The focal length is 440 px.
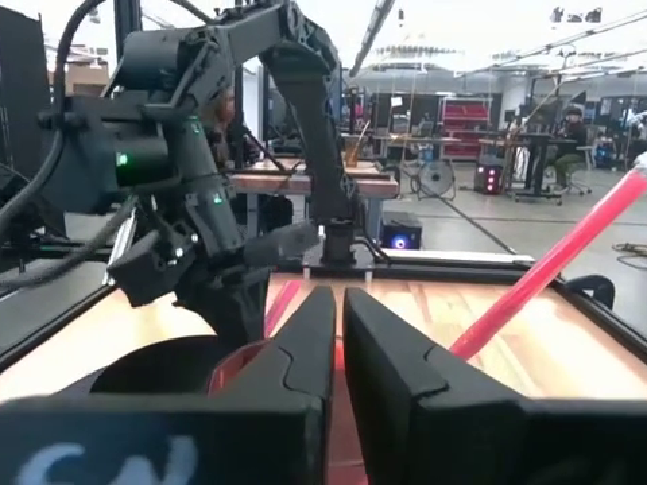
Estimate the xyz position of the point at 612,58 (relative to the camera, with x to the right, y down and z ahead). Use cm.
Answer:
(299.5, -191.0, 464.4)

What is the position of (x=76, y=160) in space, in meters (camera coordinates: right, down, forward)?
(-0.173, -0.057, 0.292)

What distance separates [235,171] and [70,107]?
70.38 inches

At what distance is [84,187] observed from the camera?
0.960 feet

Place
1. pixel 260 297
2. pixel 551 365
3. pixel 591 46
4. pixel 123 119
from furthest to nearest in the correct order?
1. pixel 591 46
2. pixel 551 365
3. pixel 260 297
4. pixel 123 119

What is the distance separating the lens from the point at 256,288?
1.192 feet

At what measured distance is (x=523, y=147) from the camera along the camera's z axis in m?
5.012

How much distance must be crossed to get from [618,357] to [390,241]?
2.275 meters

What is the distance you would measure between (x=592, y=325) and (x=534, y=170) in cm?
488.1

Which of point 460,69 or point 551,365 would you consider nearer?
point 551,365

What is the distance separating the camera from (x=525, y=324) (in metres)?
0.650

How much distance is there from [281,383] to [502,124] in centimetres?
551.0

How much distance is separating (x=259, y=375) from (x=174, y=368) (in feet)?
1.282

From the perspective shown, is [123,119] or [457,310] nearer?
[123,119]

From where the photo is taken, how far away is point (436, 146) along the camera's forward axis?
487.5 centimetres

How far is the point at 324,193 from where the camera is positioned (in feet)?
2.296

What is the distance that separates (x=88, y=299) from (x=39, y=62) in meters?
2.851

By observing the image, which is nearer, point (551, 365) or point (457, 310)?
point (551, 365)

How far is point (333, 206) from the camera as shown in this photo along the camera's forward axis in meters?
0.720

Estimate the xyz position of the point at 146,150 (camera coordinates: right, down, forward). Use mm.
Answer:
(-126, -66, 302)

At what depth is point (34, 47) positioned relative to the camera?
2.643 m

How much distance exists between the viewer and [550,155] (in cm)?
502.5

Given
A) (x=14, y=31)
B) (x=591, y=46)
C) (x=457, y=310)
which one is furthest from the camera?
(x=591, y=46)
